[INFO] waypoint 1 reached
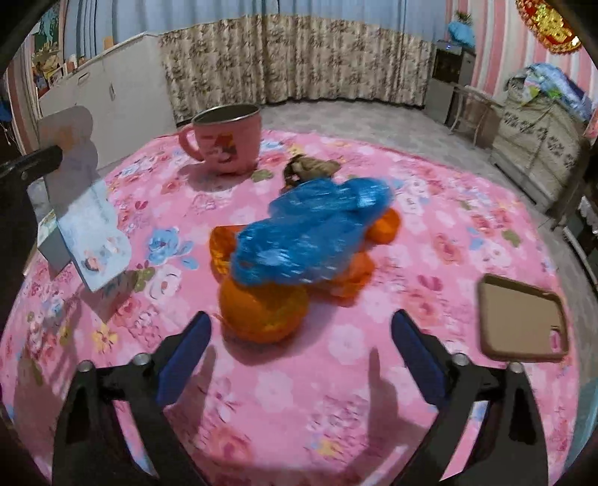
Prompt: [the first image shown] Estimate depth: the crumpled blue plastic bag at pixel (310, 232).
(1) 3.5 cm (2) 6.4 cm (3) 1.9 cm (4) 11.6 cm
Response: 4

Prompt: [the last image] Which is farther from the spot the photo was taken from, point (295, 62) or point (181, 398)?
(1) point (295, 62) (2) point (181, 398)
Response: 1

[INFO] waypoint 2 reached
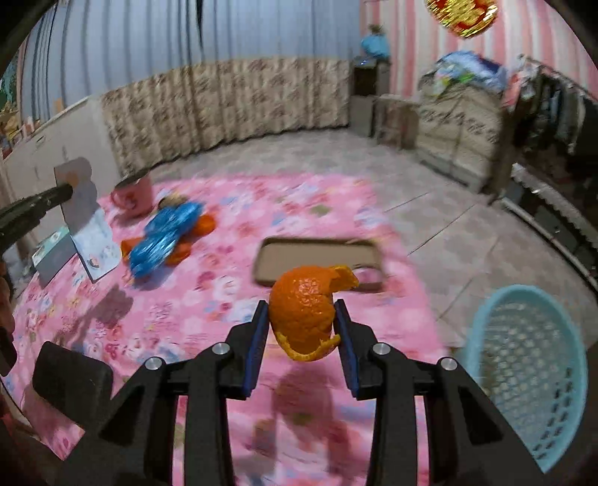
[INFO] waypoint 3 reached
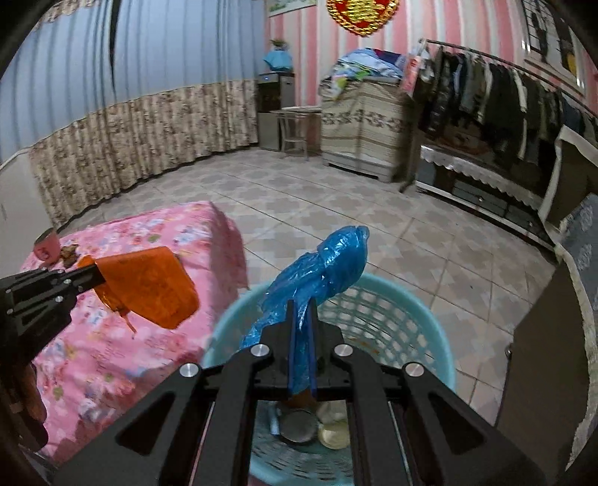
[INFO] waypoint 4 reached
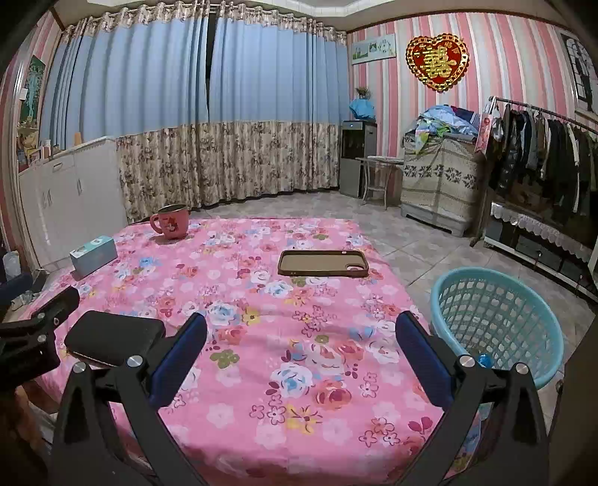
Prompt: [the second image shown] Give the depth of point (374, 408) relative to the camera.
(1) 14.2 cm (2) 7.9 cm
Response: 1

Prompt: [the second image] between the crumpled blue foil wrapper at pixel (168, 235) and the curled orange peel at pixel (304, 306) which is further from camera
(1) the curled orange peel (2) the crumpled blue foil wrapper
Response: 2

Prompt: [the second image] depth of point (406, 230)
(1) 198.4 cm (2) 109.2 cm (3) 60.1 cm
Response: 2

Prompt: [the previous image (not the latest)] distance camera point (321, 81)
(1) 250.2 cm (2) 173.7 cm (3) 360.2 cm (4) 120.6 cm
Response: 2

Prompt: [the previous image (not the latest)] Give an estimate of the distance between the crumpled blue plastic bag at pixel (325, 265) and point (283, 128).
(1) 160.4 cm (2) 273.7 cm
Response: 2

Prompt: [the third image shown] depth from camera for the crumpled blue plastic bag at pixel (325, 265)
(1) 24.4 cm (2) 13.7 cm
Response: 2

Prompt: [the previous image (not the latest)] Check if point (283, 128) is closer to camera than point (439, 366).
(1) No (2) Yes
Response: 1

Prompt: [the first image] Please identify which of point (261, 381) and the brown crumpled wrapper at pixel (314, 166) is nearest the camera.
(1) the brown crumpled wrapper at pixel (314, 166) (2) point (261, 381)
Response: 2

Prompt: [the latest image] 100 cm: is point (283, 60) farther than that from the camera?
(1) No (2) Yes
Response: 2

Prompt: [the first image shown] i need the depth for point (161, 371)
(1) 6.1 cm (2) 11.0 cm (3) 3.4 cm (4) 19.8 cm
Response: 1

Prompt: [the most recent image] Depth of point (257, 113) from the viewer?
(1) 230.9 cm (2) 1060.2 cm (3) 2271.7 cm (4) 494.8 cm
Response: 1

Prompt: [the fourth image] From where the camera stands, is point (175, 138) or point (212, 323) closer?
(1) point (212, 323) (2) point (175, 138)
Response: 1

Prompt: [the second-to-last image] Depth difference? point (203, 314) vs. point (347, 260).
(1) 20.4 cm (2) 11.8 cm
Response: 2

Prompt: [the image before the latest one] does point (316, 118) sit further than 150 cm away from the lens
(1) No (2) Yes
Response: 2

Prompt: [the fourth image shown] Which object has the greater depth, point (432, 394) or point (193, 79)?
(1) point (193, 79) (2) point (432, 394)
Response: 1

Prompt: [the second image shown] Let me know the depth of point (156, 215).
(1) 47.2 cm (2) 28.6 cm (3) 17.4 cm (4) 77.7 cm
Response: 2

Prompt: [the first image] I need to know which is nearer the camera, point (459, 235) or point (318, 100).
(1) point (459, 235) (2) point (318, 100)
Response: 1

